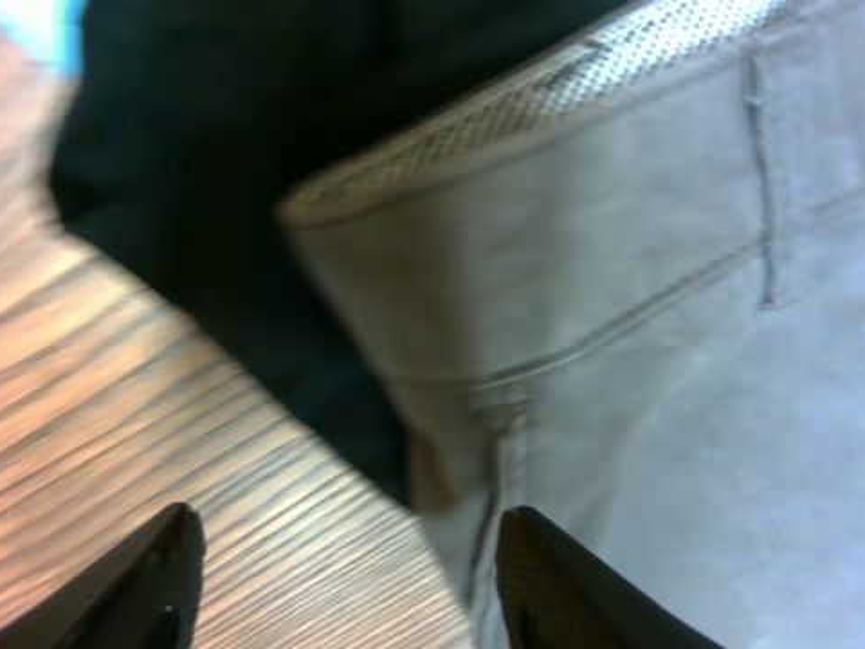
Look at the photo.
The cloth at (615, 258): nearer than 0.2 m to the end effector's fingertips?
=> Yes
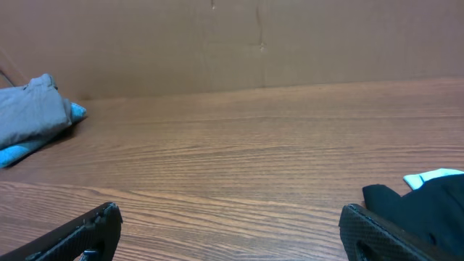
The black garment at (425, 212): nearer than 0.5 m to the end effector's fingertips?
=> Yes
